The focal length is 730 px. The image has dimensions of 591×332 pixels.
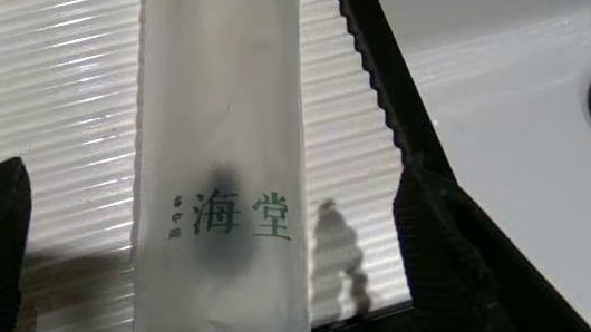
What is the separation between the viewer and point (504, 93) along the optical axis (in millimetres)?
428

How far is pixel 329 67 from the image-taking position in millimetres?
181

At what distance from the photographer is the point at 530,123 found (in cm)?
42.7

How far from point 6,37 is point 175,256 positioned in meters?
0.071

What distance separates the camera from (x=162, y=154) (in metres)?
0.157

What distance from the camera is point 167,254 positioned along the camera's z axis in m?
0.148

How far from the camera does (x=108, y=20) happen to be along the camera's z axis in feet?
0.579

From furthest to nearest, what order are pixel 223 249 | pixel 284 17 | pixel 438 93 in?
1. pixel 438 93
2. pixel 284 17
3. pixel 223 249

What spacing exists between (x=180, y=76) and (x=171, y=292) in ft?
0.165

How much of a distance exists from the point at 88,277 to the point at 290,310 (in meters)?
0.044

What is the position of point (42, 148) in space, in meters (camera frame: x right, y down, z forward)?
(-0.058, -0.004, 0.161)

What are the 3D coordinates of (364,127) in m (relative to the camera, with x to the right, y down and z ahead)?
(0.015, -0.009, 0.176)

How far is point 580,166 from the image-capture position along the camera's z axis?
0.427 meters

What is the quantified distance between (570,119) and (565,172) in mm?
32

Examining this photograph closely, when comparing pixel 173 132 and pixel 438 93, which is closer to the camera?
pixel 173 132

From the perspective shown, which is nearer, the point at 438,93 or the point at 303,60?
the point at 303,60

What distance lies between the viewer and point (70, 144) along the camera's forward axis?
0.163 metres

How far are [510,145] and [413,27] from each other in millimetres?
90

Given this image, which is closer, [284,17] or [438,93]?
[284,17]

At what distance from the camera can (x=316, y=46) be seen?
0.182 metres

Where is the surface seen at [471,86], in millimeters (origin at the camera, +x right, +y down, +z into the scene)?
(92, -42, 422)

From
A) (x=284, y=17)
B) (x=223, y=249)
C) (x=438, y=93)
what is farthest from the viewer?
(x=438, y=93)
